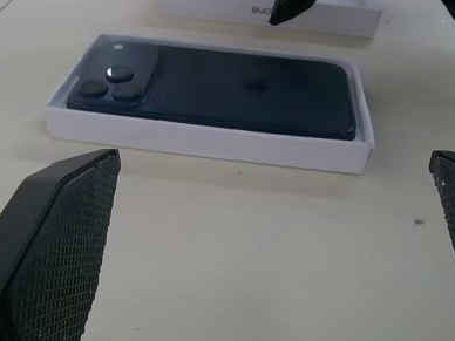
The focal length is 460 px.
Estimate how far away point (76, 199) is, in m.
0.077
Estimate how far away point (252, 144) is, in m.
0.235
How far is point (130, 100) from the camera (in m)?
0.243
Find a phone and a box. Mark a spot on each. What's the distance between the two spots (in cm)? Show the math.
Phone: at (145, 80), depth ~ 25.6 cm
Box: at (344, 156), depth ~ 23.6 cm
Difference across the image ~ 11.3 cm
Depth difference = 25.6 - 23.6 = 2.0 cm
Total distance = sqrt(difference across the image**2 + depth difference**2) = sqrt(11.3**2 + 2.0**2) = 11.5 cm
